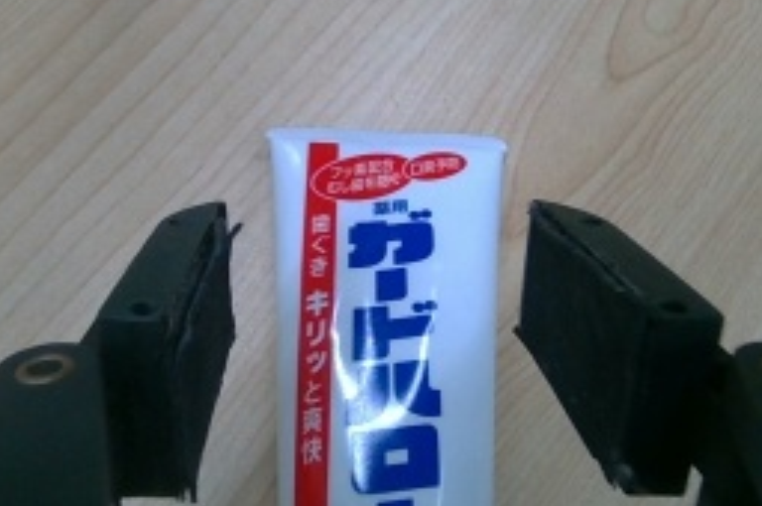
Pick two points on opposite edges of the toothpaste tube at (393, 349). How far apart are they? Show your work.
Real size ≈ 4.7 cm
Edge pixels: (278, 349), (492, 349)
Size in pixels = 492 - 278 = 214 px
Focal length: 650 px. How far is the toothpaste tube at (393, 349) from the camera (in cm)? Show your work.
Distance from the camera = focal length * real size / size in pixels = 650 * 4.7 / 214 = 14.3 cm
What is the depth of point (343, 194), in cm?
15.5
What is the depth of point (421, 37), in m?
0.184
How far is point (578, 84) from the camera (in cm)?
18.0
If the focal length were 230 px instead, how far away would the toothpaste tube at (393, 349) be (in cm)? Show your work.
Distance from the camera = focal length * real size / size in pixels = 230 * 4.7 / 214 = 5.1 cm
